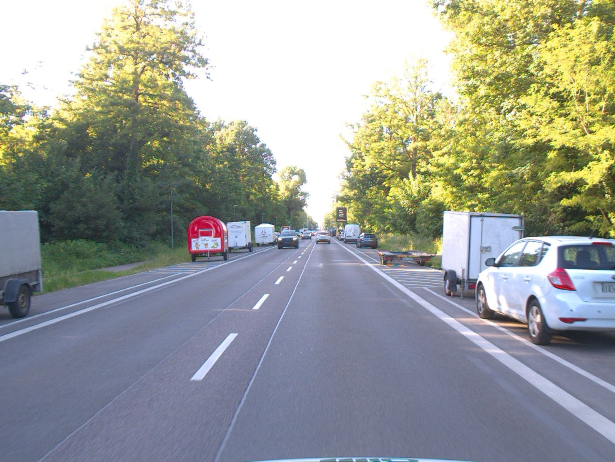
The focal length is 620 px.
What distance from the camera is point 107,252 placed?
116 feet

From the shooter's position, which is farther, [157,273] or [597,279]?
[157,273]

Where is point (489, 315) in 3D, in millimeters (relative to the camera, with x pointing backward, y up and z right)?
(-11228, -1469, 3322)

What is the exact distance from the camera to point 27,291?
1254 cm

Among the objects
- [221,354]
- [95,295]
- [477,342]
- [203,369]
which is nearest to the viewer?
[203,369]

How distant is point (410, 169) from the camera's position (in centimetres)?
7832

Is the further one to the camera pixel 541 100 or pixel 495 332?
pixel 541 100

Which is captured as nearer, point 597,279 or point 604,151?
point 597,279

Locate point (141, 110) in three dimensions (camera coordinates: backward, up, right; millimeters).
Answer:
(-39801, 7263, -10508)

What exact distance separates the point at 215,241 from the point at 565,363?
2932cm

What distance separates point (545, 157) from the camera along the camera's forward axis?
2722cm

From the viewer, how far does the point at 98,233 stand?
121 feet

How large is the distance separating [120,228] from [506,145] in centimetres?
2230

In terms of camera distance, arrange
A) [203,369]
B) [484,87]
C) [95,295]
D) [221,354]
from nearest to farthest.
[203,369] → [221,354] → [95,295] → [484,87]

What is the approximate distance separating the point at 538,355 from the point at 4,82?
22.8 metres

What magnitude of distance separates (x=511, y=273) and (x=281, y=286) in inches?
339

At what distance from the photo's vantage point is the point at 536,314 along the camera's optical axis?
345 inches

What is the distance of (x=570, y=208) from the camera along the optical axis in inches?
1134

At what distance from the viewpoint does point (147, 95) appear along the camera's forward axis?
139 feet

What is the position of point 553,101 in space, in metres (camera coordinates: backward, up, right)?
(-27.29, 5.50, 11.03)

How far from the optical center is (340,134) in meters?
69.9

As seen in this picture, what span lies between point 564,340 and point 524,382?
2499mm

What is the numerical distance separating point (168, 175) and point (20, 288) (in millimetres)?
34728
